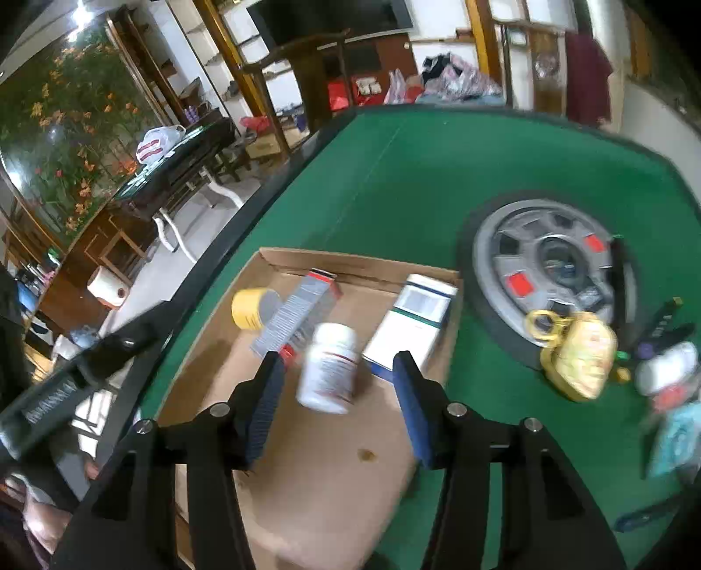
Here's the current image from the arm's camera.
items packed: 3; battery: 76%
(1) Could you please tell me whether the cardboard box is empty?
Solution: No, it isn't.
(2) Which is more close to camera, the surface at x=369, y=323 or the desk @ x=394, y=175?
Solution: I'd say the surface at x=369, y=323.
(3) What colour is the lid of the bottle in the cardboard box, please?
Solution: White
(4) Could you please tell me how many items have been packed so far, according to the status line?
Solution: 3 items
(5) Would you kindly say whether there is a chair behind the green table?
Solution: Yes, there is a wooden chair behind the green table.
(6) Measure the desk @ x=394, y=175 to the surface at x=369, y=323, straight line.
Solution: ~22.8 cm
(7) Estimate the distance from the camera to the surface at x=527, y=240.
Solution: It's 22.1 cm away.
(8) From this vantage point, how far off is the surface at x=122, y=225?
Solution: It's 179.9 cm away.
